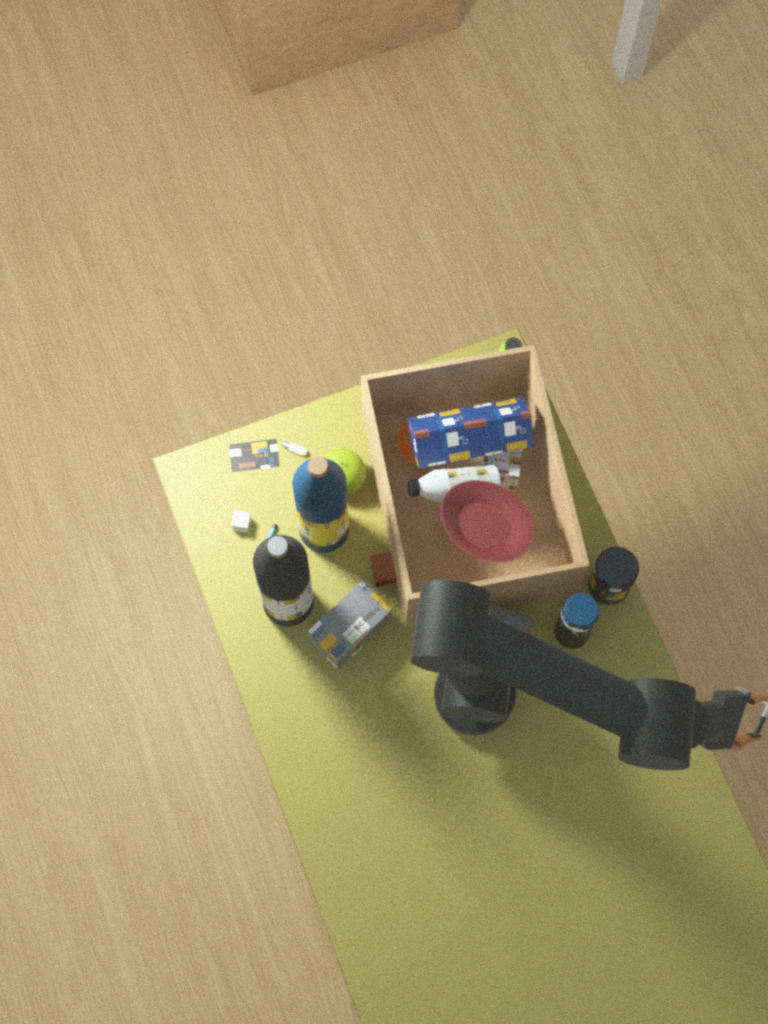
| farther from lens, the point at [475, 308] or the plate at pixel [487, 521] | the point at [475, 308] |
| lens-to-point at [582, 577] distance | 8.7 ft |
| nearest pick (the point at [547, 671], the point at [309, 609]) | the point at [547, 671] |
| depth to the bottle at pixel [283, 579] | 8.2 ft |
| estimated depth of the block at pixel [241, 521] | 9.0 ft |
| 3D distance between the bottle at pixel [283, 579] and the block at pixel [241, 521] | 1.0 ft |
